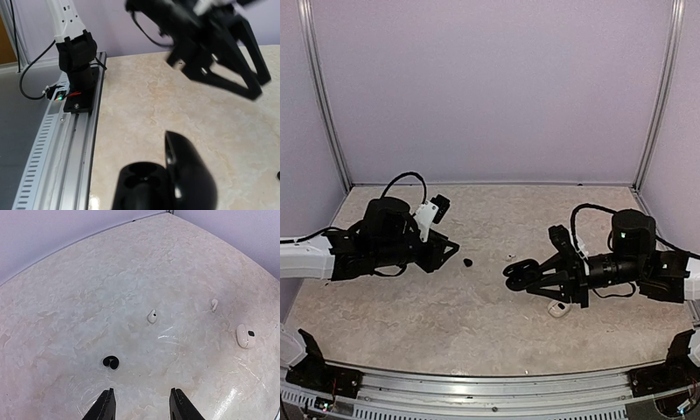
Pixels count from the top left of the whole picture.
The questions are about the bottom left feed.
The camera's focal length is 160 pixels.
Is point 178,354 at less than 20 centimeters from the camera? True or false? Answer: false
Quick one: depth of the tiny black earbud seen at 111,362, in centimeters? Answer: 25.8 centimeters
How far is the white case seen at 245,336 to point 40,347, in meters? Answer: 0.403 meters
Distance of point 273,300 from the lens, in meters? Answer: 0.388 meters
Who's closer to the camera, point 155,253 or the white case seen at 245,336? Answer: the white case seen at 245,336
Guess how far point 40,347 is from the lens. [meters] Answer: 0.268 meters
